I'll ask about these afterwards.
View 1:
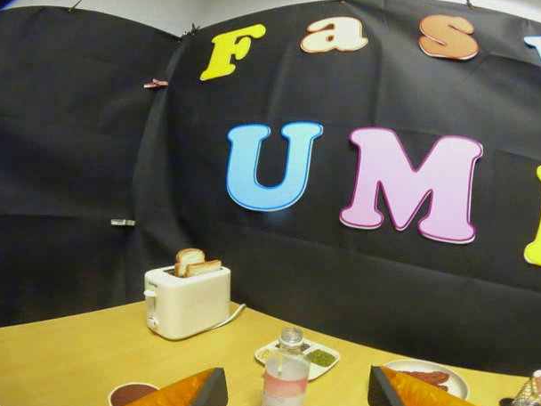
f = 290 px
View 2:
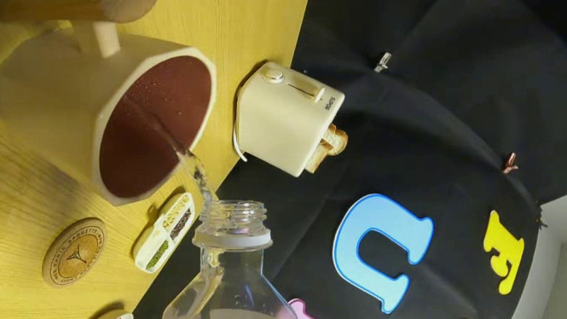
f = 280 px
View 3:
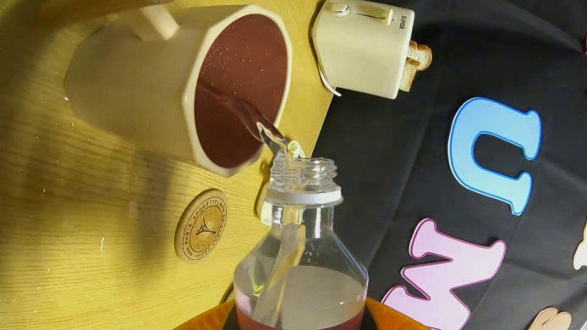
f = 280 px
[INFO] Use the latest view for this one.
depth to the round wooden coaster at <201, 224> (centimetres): 28.8
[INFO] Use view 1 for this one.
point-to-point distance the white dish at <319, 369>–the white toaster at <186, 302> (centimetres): 33.8
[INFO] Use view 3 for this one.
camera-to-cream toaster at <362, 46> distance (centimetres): 38.6
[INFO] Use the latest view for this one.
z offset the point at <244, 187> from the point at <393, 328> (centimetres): 28.4
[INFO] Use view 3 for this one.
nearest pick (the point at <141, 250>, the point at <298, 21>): point at <141, 250>
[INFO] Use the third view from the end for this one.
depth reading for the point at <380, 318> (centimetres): 64.4
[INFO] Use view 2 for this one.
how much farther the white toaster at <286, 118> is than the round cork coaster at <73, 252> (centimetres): 23.7
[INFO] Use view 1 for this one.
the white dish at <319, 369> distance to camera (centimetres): 44.3
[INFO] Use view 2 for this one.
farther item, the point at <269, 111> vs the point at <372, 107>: point at <372, 107>
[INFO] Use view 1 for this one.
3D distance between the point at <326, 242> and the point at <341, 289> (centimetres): 14.9
